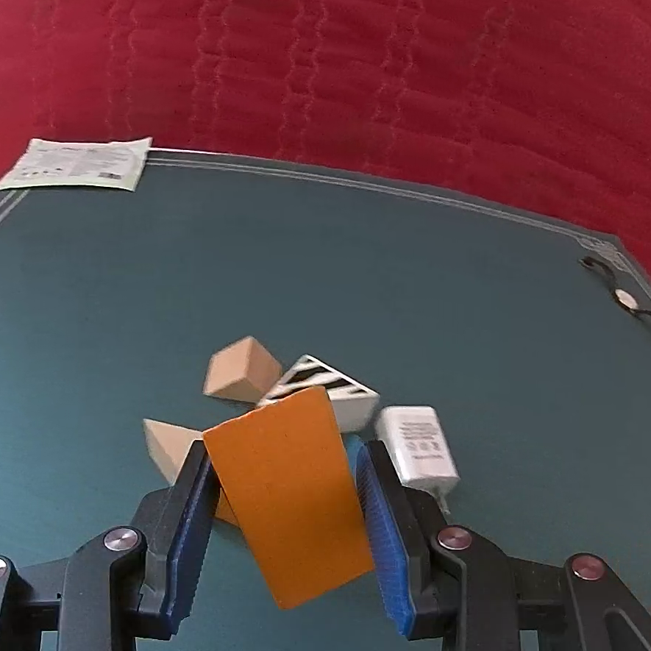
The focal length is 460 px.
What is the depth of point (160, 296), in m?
0.28
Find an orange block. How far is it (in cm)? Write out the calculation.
Pixel: (279, 460)
Edge pixels: (238, 523), (351, 476)
Apparent size = sqrt((351 - 238)^2 + (523 - 476)^2) = 122 px
Actual size: about 2.9 cm
Depth = focal length * actual size / apparent size = 460 * 2.9 / 122 = 10.9 cm
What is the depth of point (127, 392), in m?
0.23
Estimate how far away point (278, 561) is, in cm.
10.3
